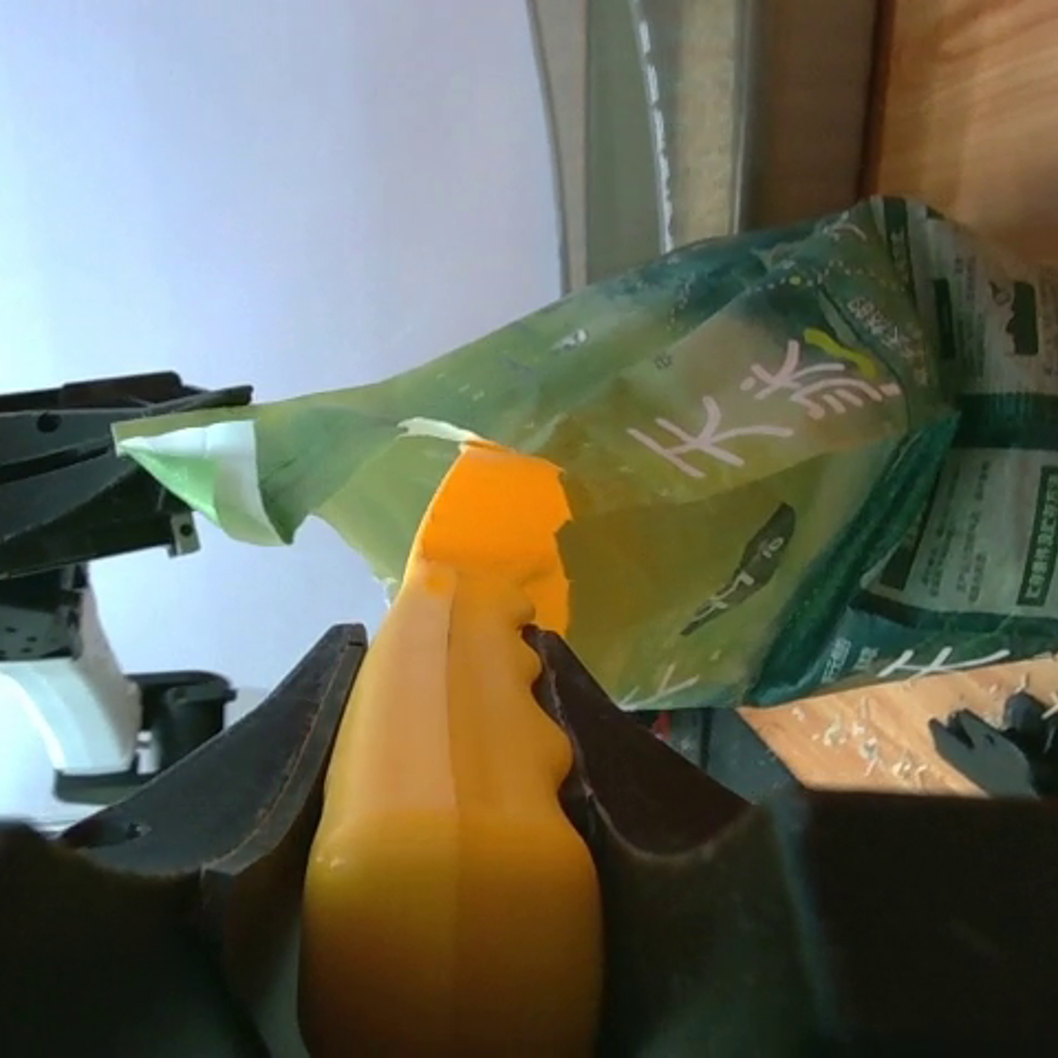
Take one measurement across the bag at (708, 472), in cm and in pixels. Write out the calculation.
Real size: about 14.1 cm
Opposite edges: (678, 252), (740, 702)
Apparent size = sqrt((740 - 678)^2 + (702 - 252)^2) = 454 px
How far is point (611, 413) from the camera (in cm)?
23.8
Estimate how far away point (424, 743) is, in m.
0.087
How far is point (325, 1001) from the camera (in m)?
0.073
